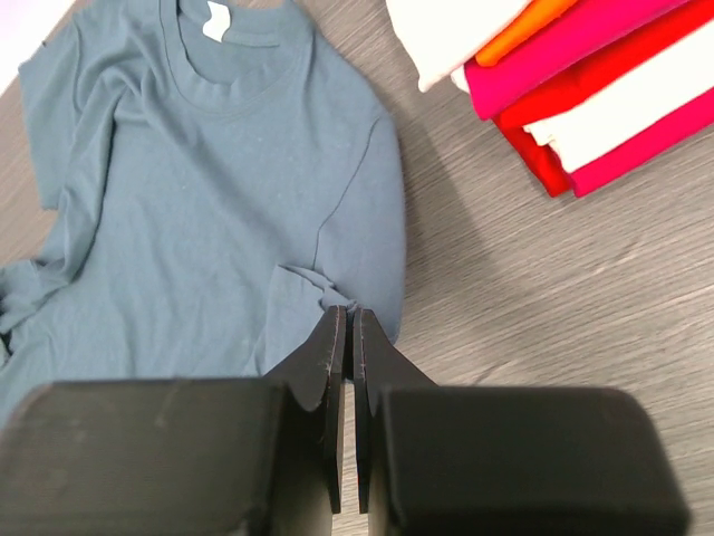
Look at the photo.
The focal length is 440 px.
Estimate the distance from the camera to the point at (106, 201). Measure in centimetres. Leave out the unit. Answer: 45.3
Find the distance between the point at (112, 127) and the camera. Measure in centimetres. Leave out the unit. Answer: 45.5
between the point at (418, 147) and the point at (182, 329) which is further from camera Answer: point at (182, 329)
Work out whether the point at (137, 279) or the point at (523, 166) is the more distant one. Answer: point at (137, 279)
